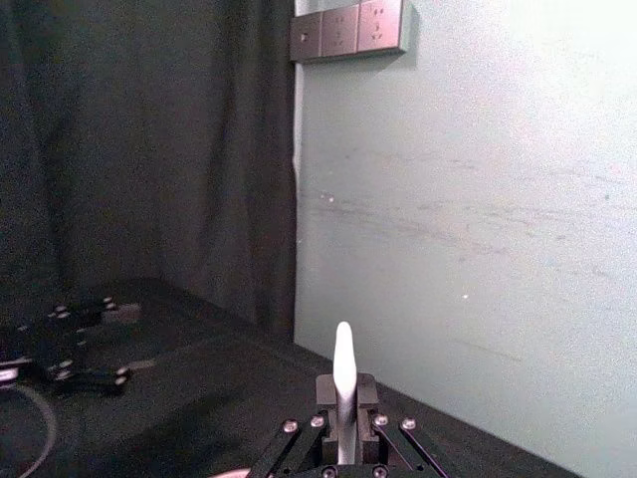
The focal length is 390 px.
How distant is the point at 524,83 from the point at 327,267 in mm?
526

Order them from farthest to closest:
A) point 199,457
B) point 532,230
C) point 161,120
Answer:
point 161,120 > point 532,230 > point 199,457

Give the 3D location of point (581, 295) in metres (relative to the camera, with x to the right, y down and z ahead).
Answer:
(0.412, 0.087, 0.606)

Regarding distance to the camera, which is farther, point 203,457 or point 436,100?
point 436,100

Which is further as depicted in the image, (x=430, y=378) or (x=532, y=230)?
(x=430, y=378)

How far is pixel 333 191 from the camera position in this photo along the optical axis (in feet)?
2.847

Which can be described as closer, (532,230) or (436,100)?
(532,230)

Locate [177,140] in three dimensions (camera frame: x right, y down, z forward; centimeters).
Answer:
(-28.3, -20.0, 78.9)

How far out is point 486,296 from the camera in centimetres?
69.7

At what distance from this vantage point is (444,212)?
72.1 centimetres

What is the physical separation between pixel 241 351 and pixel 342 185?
0.430m

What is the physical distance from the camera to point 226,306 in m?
0.923

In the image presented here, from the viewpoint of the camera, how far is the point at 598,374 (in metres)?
0.609

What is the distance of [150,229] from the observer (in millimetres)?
814

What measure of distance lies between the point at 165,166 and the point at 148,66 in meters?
0.188

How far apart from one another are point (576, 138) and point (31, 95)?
855 millimetres

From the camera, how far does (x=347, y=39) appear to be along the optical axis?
0.739 m

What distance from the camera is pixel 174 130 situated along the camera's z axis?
78.0 centimetres

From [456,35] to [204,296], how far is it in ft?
2.392

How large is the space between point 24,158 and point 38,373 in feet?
1.587

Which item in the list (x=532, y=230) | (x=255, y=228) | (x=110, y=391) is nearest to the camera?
(x=110, y=391)

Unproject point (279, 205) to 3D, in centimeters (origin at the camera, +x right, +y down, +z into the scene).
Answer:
(-8.8, -7.8, 89.2)

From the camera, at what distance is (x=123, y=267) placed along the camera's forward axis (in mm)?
808
